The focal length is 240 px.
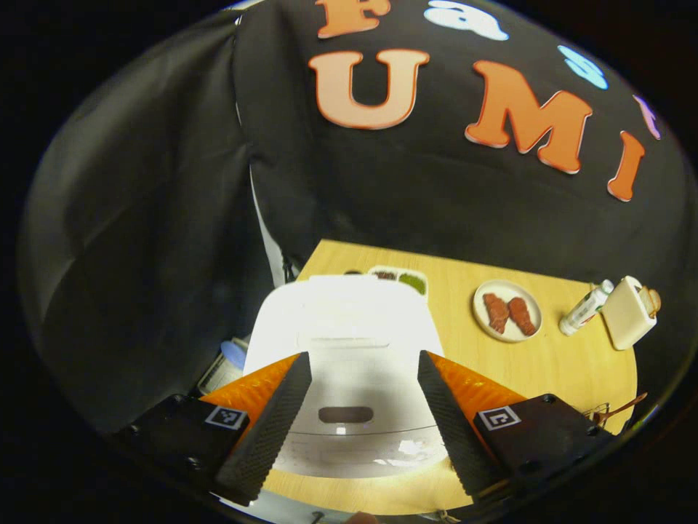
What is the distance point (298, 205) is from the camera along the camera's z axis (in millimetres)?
865

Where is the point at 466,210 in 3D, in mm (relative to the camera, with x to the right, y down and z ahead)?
(349, -177, 617)

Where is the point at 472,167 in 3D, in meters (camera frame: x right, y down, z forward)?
(0.328, -0.293, 0.518)

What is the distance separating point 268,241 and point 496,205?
0.948 m

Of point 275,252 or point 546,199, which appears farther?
point 275,252

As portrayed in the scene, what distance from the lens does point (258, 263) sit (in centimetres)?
99.7

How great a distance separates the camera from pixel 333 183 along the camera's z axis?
0.729 meters

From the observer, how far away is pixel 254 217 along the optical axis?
902mm

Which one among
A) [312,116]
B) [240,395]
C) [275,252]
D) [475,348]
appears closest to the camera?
[240,395]

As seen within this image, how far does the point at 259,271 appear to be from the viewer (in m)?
1.015

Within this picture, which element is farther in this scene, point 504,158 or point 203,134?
point 203,134

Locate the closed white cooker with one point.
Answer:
(343,328)

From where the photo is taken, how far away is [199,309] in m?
0.674

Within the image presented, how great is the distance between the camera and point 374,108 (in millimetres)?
500

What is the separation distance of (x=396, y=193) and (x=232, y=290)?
0.738m

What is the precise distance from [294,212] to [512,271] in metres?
0.844

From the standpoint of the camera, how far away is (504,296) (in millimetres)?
515

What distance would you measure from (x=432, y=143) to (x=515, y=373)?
0.665m
